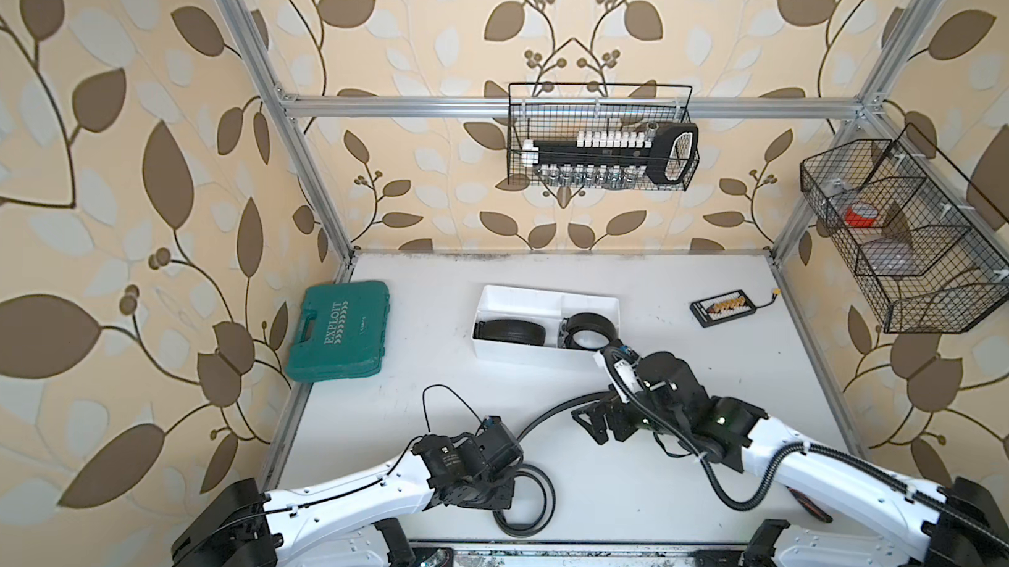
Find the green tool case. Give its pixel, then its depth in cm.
(342, 334), 100.2 cm
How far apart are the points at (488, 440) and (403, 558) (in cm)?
23.1
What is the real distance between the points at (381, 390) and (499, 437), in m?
0.433
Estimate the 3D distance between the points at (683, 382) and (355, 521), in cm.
43.1
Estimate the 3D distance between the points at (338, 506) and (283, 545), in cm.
6.0
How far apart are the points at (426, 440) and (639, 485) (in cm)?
44.0
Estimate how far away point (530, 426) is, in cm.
87.6
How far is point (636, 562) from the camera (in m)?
0.768
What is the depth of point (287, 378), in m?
0.999
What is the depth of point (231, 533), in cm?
46.9
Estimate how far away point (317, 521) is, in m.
0.463
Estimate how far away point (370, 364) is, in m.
0.963
